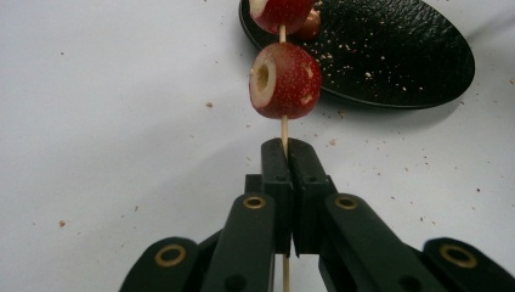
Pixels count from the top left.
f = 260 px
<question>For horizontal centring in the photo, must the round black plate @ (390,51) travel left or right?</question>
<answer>left</answer>
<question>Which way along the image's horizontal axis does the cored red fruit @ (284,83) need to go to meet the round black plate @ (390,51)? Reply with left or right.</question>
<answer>right</answer>
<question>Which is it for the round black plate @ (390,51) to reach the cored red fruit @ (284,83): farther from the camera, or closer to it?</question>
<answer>closer</answer>
